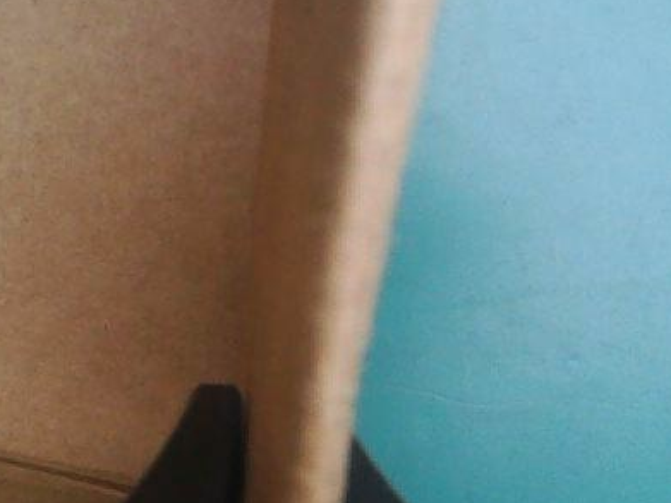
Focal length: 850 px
What distance is point [628, 86] from the camera at? Answer: 19.0 centimetres.
Could you work out the distance between point [628, 86] and point [467, 155]? Answer: 3.6 centimetres.
What's the range from the camera to point [460, 133]? Answer: 19.2 centimetres.
Estimate, in the real 3D scene, the distance from point [460, 133] to point [551, 357]. Answer: 5.6 centimetres.
